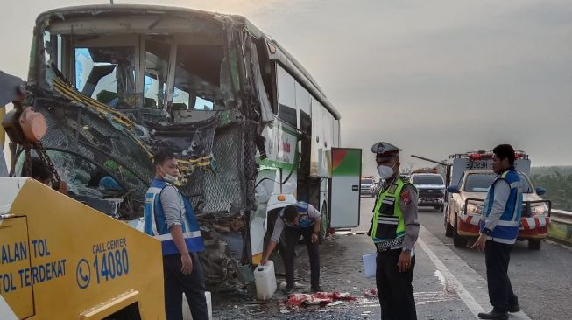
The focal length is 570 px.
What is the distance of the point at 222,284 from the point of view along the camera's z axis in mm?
6992

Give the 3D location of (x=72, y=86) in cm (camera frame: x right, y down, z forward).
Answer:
(-271, -94, 728)

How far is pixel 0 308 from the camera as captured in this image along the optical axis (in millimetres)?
2000

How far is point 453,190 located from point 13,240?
1073 centimetres

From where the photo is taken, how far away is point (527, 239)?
38.4ft

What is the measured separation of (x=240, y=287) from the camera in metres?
7.16

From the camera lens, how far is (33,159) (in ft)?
16.2

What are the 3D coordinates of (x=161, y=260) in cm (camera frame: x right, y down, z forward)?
(-78, 63, 361)

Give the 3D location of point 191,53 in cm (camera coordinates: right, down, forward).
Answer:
(-124, -139, 751)

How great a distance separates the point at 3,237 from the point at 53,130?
17.7 ft

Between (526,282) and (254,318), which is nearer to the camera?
(254,318)

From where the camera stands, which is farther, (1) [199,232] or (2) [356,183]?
(2) [356,183]

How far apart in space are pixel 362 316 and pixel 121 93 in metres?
4.07

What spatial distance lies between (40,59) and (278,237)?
3.79 meters

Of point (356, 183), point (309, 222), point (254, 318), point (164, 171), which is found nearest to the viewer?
point (164, 171)

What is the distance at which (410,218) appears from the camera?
5.01 metres

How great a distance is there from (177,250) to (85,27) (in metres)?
3.71

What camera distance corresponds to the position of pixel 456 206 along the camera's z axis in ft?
41.7

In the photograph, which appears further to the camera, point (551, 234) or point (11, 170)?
point (551, 234)

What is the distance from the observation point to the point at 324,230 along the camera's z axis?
1315 cm

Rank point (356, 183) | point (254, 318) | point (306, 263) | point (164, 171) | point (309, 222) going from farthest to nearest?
1. point (356, 183)
2. point (306, 263)
3. point (309, 222)
4. point (254, 318)
5. point (164, 171)

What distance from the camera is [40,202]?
231cm

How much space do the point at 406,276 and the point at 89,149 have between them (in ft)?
13.6
